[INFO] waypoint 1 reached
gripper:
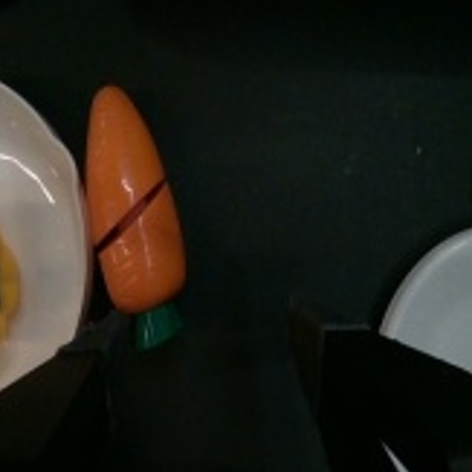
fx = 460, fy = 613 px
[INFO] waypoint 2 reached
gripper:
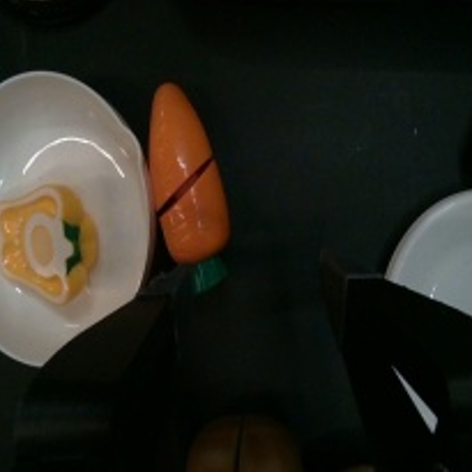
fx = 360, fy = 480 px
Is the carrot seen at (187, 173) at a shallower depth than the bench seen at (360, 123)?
Yes.

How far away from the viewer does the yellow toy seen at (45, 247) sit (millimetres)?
Approximately 194mm.

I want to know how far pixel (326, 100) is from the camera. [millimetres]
Approximately 204mm.

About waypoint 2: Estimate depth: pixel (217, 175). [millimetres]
Approximately 182mm.

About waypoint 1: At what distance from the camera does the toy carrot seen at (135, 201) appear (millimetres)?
Approximately 174mm.

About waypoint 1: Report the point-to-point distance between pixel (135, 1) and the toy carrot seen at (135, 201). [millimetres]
Approximately 84mm.

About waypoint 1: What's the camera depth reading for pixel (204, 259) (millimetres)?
Approximately 211mm.

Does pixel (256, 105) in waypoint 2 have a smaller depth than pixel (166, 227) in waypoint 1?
No.

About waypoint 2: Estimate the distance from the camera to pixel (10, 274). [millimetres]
Approximately 205mm.

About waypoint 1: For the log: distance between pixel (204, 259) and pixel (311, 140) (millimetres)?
Approximately 63mm.

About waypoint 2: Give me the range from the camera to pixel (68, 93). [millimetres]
Approximately 193mm.

